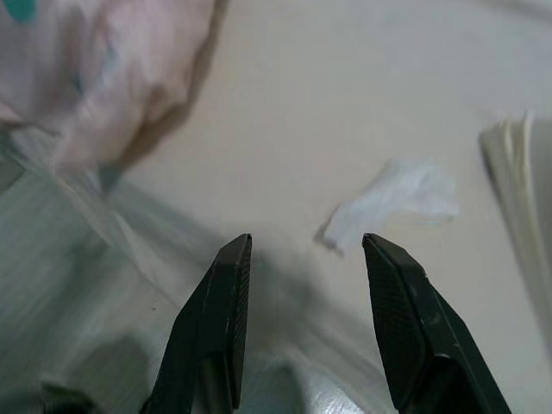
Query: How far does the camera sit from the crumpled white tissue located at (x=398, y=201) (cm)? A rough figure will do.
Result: 24 cm or so.
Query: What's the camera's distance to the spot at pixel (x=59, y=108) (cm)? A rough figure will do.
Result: Its depth is about 29 cm.
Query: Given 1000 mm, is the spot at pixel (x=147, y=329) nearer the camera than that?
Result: yes
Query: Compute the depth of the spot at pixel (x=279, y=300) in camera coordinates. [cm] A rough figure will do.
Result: 25 cm, roughly.
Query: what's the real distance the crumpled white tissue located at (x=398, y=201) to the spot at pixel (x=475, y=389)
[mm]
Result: Somewhere around 192 mm.
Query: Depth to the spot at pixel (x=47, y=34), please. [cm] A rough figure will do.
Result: 23 cm or so.
